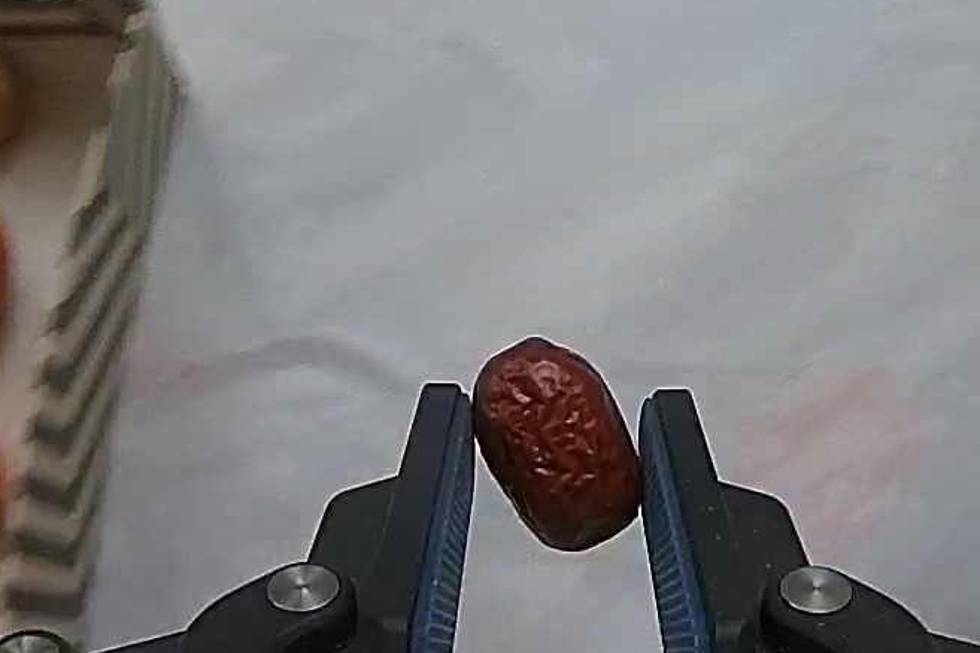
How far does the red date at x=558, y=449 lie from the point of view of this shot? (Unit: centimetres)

~11.3 centimetres

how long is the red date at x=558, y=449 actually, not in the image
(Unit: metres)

~0.028 metres

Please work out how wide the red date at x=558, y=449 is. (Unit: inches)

~0.7 inches

